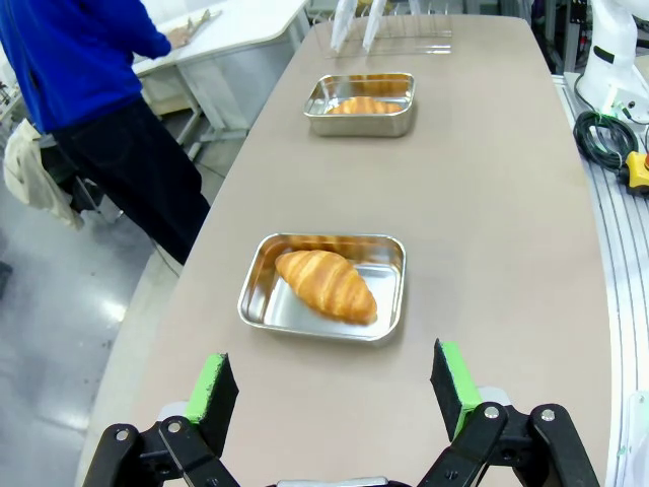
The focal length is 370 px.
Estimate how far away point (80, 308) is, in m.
1.780
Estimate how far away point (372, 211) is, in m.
0.512
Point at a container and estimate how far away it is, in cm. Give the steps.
Position in the image: (269, 304)
Edges: (316, 336), (327, 236)
Apparent size = √((327 − 316)² + (336 − 236)²) = 101 px
Physical size ≈ 12.1 cm
Depth = focal length × physical size ÷ apparent size = 370 × 12.1 ÷ 101 = 44.3 cm
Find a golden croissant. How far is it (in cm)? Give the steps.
Position in the image: (320, 276)
Edges: (296, 251), (367, 323)
Apparent size = √((367 − 296)² + (323 − 251)²) = 101 px
Physical size ≈ 12.5 cm
Depth = focal length × physical size ÷ apparent size = 370 × 12.5 ÷ 101 = 45.8 cm
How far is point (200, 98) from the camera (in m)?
2.019
